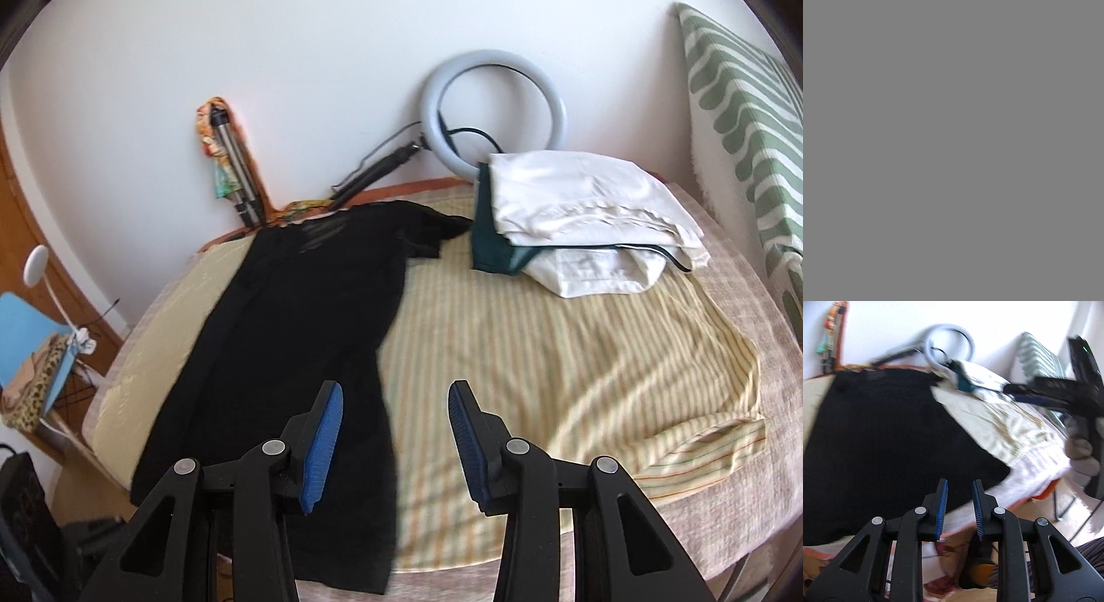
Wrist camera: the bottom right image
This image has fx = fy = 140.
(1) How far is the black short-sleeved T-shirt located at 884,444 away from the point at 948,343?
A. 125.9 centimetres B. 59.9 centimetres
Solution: B
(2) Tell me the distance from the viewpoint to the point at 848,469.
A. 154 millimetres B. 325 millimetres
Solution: A
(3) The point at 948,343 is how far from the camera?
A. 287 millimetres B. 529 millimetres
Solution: B
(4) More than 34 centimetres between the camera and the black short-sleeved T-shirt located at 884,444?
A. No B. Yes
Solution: A
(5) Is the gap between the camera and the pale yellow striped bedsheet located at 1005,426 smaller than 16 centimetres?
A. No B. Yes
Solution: A
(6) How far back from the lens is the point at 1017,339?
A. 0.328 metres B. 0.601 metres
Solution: B
